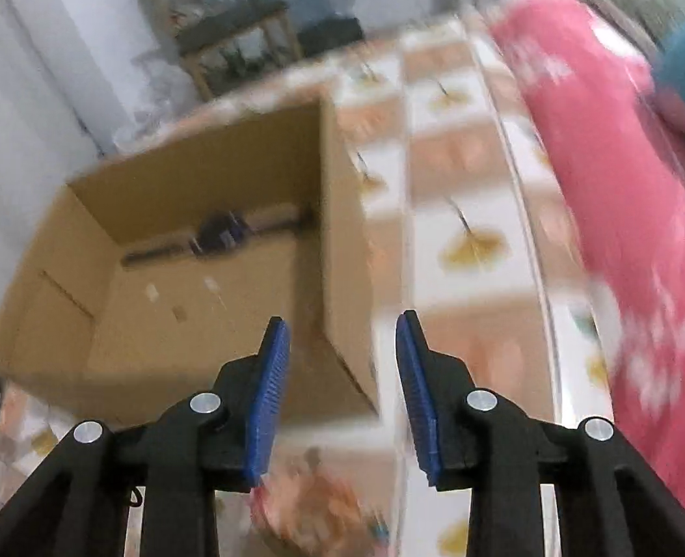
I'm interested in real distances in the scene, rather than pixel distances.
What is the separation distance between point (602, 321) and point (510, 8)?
0.505 m

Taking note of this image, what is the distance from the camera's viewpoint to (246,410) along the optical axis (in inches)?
3.32

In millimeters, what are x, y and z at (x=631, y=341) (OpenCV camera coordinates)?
(205, 51, 229)

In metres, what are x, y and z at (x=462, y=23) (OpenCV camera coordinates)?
(0.185, -0.379, 0.493)

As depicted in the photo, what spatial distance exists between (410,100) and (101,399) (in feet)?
1.423

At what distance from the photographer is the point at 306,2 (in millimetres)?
1455

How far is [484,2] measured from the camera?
4.228 ft

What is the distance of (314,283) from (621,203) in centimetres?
26.8

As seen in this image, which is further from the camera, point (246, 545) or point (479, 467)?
point (246, 545)

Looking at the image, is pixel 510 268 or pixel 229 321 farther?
pixel 229 321

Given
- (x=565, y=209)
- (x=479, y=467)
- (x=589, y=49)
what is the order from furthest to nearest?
(x=589, y=49) > (x=565, y=209) > (x=479, y=467)

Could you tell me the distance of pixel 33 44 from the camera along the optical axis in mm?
1093

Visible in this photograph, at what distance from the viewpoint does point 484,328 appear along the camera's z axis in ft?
0.855

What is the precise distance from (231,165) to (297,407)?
0.737 feet

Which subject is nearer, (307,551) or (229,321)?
(307,551)

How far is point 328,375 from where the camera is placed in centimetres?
19.3

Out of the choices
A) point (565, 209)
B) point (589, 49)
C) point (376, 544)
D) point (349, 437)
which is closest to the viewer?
point (376, 544)

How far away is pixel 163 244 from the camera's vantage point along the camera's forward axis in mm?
410

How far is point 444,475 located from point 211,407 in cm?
5.0

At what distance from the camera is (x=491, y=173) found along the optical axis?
12.80 inches

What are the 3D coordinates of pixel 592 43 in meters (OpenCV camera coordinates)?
(0.316, -0.281, 0.362)

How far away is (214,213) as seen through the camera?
0.392 metres

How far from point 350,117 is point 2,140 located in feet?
4.531
